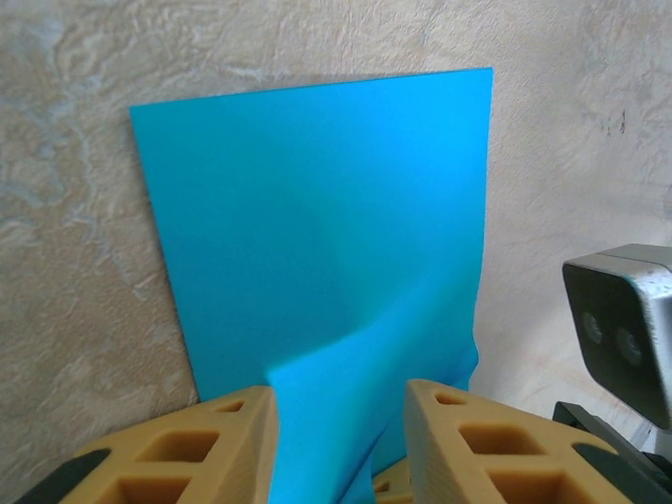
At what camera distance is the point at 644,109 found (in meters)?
0.21

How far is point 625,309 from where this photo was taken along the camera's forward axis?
4.19 inches

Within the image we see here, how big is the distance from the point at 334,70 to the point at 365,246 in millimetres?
40

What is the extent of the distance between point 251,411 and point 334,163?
5.2 cm

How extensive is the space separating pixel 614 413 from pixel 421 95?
41.9cm

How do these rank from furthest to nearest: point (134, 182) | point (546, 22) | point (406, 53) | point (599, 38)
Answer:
1. point (599, 38)
2. point (546, 22)
3. point (406, 53)
4. point (134, 182)

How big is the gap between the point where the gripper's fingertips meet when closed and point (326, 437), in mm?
23

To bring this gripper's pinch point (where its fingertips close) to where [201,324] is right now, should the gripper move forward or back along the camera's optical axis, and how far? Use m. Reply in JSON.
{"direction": "back", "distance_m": 0.017}

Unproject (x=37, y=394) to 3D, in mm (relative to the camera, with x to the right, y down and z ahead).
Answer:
(-45, 22, 62)

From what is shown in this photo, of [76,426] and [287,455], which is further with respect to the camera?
[287,455]

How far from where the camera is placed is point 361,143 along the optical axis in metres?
0.09

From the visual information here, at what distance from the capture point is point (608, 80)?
16.7 cm

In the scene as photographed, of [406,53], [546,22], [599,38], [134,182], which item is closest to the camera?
[134,182]

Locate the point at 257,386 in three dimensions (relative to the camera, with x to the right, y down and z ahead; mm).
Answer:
(-16, 29, 87)

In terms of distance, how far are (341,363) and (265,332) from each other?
2.8 cm

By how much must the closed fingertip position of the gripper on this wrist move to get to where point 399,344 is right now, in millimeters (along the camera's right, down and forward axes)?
(19, -6, 27)

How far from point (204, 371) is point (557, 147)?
14.6cm

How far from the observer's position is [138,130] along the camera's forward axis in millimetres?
61

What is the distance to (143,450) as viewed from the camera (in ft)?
0.21

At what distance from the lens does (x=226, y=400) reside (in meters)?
0.08

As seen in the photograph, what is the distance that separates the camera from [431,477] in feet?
0.23

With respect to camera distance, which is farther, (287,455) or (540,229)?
(540,229)

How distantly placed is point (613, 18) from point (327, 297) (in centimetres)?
15.9

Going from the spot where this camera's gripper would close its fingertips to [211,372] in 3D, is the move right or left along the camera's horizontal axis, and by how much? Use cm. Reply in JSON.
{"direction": "left", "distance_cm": 2.5}

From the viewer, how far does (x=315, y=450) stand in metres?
0.11

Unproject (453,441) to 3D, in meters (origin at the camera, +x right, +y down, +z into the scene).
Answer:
(0.019, 0.030, 0.065)

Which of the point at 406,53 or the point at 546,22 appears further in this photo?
the point at 546,22
